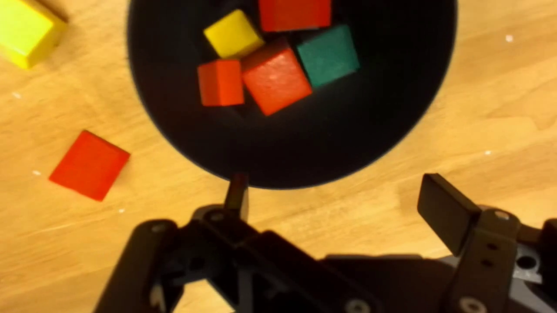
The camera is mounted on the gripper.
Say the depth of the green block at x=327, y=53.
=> 20.4cm
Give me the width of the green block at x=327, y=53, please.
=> 3.4cm
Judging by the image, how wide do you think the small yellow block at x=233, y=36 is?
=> 2.8cm
